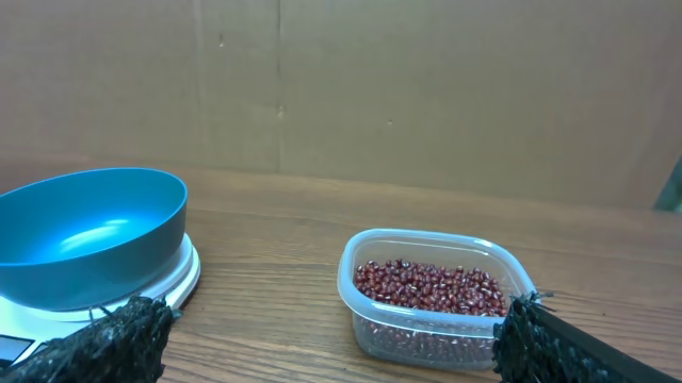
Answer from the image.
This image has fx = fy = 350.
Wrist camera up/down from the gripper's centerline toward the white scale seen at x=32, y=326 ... down
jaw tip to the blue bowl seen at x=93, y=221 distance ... 0.38 metres
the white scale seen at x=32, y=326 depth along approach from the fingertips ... 0.14 metres
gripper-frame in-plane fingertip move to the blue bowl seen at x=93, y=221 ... 0.27 metres left / 0.11 metres down
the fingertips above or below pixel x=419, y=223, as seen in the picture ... below
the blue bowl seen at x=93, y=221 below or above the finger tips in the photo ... above
